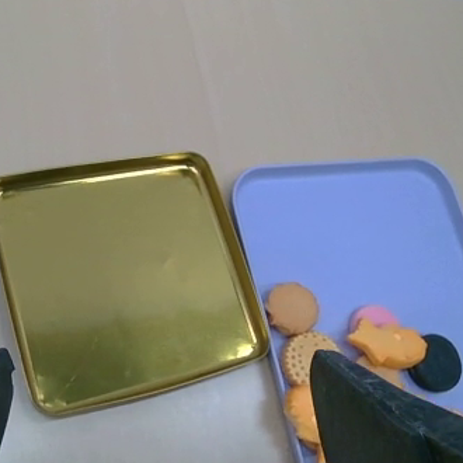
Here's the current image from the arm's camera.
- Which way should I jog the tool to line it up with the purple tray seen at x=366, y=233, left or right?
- right
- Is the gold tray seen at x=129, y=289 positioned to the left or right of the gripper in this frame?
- left
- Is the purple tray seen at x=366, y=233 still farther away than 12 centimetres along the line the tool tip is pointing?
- yep
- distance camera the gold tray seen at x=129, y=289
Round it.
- 40 centimetres
